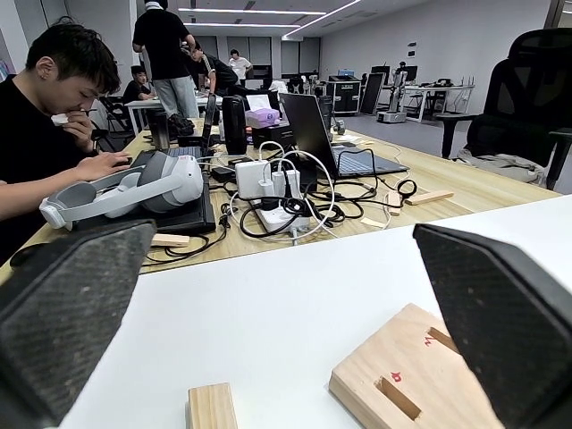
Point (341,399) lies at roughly 24.1 cm from the camera.
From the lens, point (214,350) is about 29.2 cm away.
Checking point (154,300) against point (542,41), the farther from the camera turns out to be point (542,41).
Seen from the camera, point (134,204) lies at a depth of 52.4 cm.
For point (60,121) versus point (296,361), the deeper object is point (60,121).
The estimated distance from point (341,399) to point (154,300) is 25.9 cm.
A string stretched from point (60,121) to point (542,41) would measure 198.6 cm.
